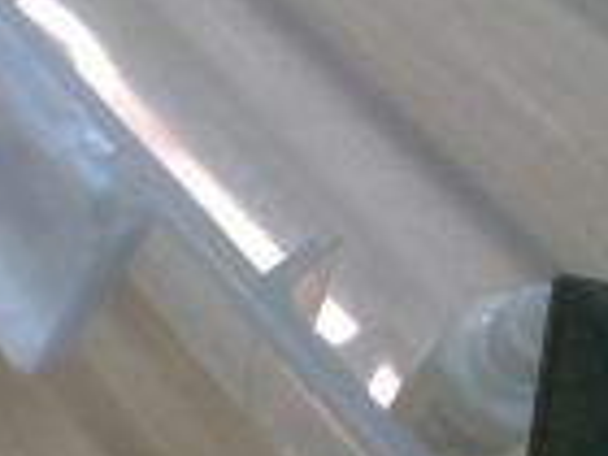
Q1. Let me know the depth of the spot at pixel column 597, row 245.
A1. 10.7 in

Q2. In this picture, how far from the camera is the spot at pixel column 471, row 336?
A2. 8.0 in

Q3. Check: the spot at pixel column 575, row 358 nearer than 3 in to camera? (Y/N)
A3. N

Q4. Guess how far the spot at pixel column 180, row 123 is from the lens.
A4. 10.8 in

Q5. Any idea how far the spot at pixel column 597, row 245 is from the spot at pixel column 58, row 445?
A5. 6.1 in

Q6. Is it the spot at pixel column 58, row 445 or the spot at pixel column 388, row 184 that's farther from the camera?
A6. the spot at pixel column 388, row 184

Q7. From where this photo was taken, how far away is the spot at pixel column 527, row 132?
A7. 11.1 in

